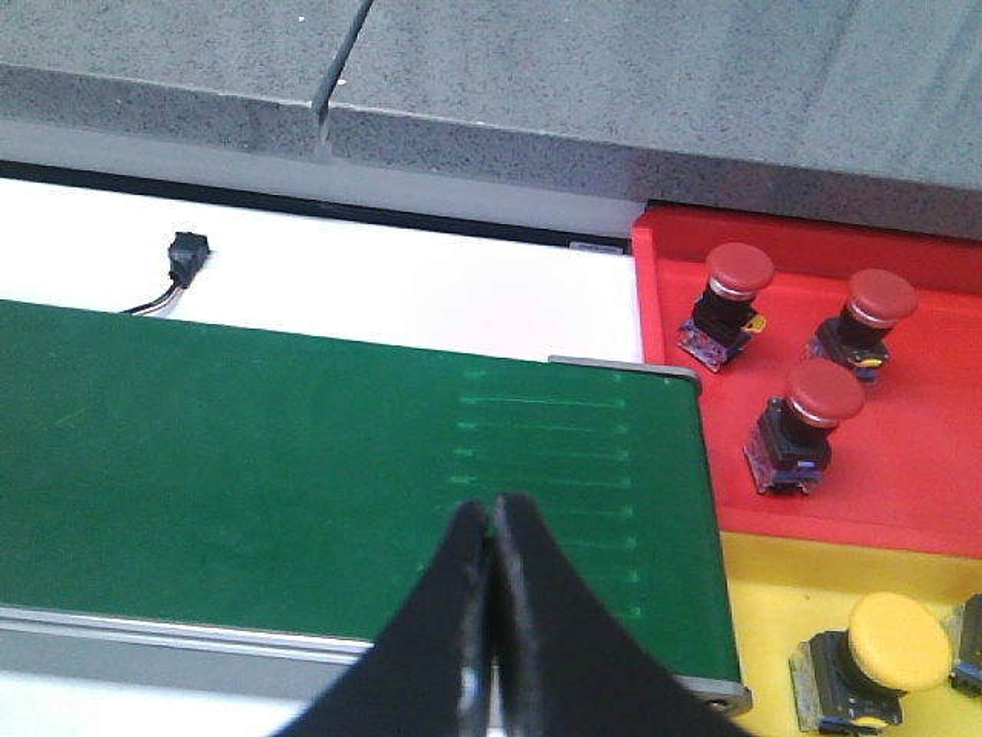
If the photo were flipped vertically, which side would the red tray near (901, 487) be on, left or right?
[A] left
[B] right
B
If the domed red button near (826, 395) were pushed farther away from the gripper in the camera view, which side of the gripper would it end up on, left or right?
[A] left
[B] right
B
